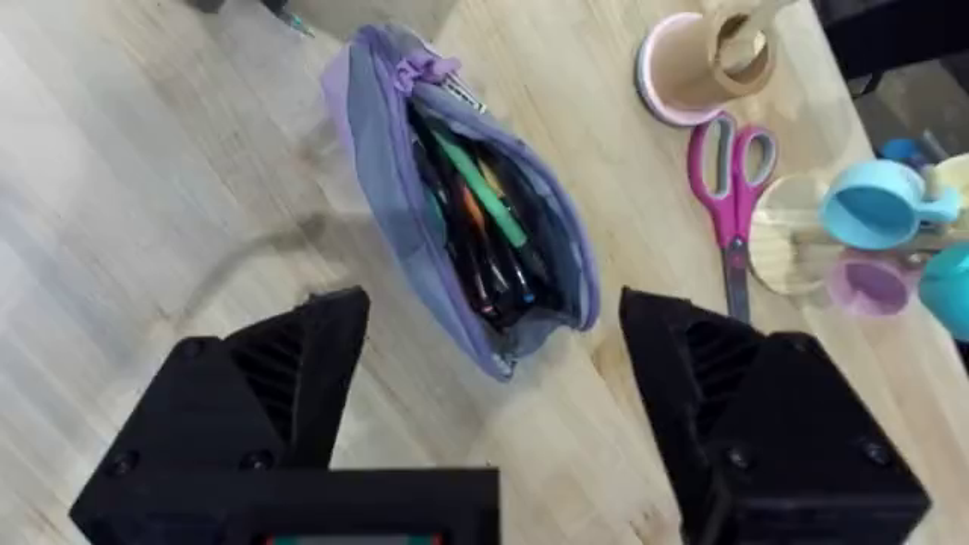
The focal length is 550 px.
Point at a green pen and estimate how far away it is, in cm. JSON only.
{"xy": [482, 186], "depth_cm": 33.6}
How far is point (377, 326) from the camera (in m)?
0.374
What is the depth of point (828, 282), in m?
0.430
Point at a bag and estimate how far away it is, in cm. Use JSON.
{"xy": [397, 199], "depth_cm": 27.9}
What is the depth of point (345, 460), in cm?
37.8
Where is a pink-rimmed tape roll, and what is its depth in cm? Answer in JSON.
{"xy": [700, 65], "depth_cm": 35.4}
